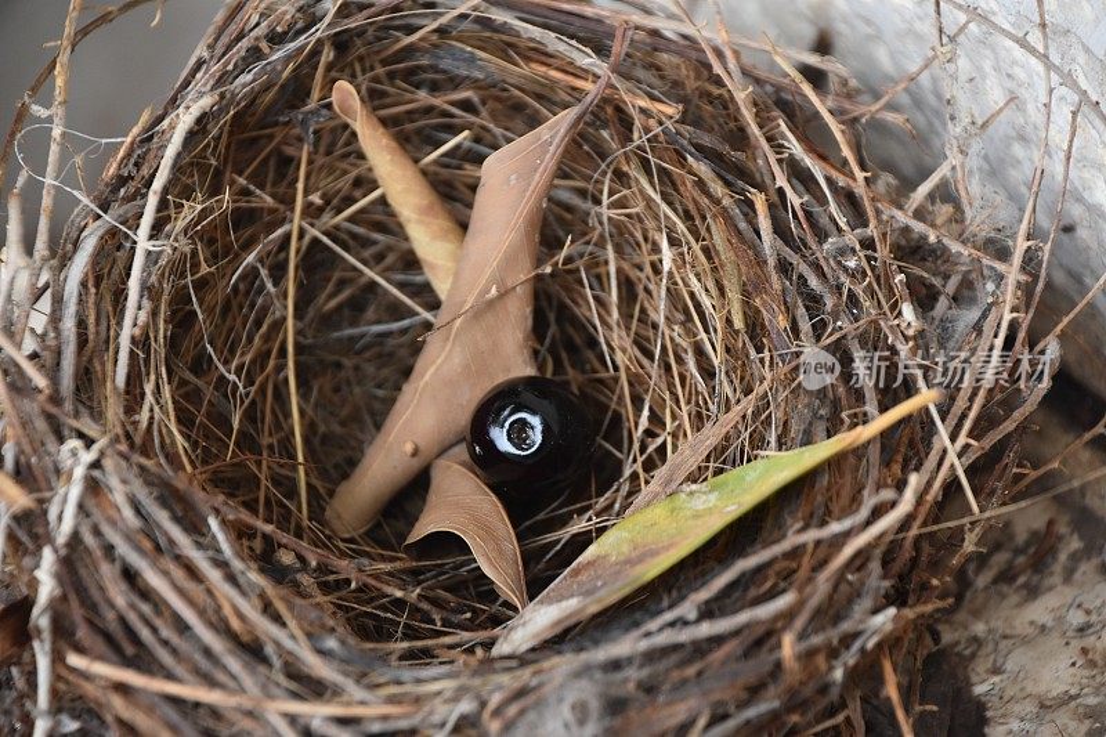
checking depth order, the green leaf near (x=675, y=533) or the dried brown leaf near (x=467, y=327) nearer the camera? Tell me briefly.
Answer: The green leaf, I think.
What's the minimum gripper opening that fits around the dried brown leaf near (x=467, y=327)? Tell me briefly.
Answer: Roughly 1.3 cm.
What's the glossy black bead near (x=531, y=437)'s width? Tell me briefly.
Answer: Around 1.5 cm, I'd say.
